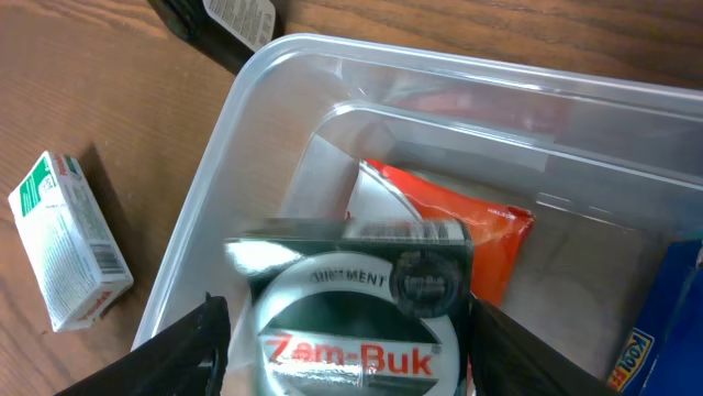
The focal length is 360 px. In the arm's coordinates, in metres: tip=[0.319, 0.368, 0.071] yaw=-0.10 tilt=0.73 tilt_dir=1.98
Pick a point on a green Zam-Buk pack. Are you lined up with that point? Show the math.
Green Zam-Buk pack: at (357, 297)
Spot straight below the gripper: (347, 327)
Error right in the image ≈ 0.007 m
Error up in the image ≈ 0.009 m
Image right, in the arm's axes = (cos(yaw), sin(yaw)) = (cos(-0.10), sin(-0.10)) = (0.995, -0.100)
Image up, in the arm's axes = (-sin(yaw), cos(yaw)) = (0.100, 0.995)
Move = error right × image right + error up × image up = 0.007 × (0.995, -0.100) + 0.009 × (0.100, 0.995) = (0.008, 0.008) m
Target = tip + move = (0.319, 0.368) + (0.008, 0.008) = (0.327, 0.376) m
Length of the move = √(0.008² + 0.008²) = 0.011 m
Lined up (within 0.02 m)? 0.011 < 0.02, so yes
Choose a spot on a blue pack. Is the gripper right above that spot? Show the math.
Blue pack: at (671, 314)
Spot straight below the gripper: (347, 327)
Error right in the image ≈ 0.085 m
Error up in the image ≈ 0.002 m
Image right, in the arm's axes = (cos(yaw), sin(yaw)) = (cos(-0.10), sin(-0.10)) = (0.995, -0.100)
Image up, in the arm's axes = (-sin(yaw), cos(yaw)) = (0.100, 0.995)
Move = error right × image right + error up × image up = 0.085 × (0.995, -0.100) + 0.002 × (0.100, 0.995) = (0.085, -0.007) m
Target = tip + move = (0.319, 0.368) + (0.085, -0.007) = (0.404, 0.361) m
Length of the move = √(0.085² + (-0.007)²) = 0.085 m
Lined up (within 0.02 m)? 0.085 ≥ 0.02, so no
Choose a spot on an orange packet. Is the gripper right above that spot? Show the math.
Orange packet: at (499, 244)
Spot straight below the gripper: (347, 327)
Error right in the image ≈ 0.038 m
Error up in the image ≈ 0.024 m
Image right, in the arm's axes = (cos(yaw), sin(yaw)) = (cos(-0.10), sin(-0.10)) = (0.995, -0.100)
Image up, in the arm's axes = (-sin(yaw), cos(yaw)) = (0.100, 0.995)
Move = error right × image right + error up × image up = 0.038 × (0.995, -0.100) + 0.024 × (0.100, 0.995) = (0.040, 0.020) m
Target = tip + move = (0.319, 0.368) + (0.040, 0.020) = (0.359, 0.388) m
Length of the move = √(0.040² + 0.020²) = 0.045 m
Lined up (within 0.02 m)? 0.045 ≥ 0.02, so no
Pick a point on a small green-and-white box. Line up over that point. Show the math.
Small green-and-white box: at (67, 244)
Spot straight below the gripper: (347, 327)
Error right in the image ≈ -0.217 m
Error up in the image ≈ 0.028 m
Image right, in the arm's axes = (cos(yaw), sin(yaw)) = (cos(-0.10), sin(-0.10)) = (0.995, -0.100)
Image up, in the arm's axes = (-sin(yaw), cos(yaw)) = (0.100, 0.995)
Move = error right × image right + error up × image up = -0.217 × (0.995, -0.100) + 0.028 × (0.100, 0.995) = (-0.213, 0.050) m
Target = tip + move = (0.319, 0.368) + (-0.213, 0.050) = (0.106, 0.418) m
Length of the move = √((-0.213)² + 0.050²) = 0.219 m
Lined up already (within 0.02 m)? 0.219 ≥ 0.02, so no
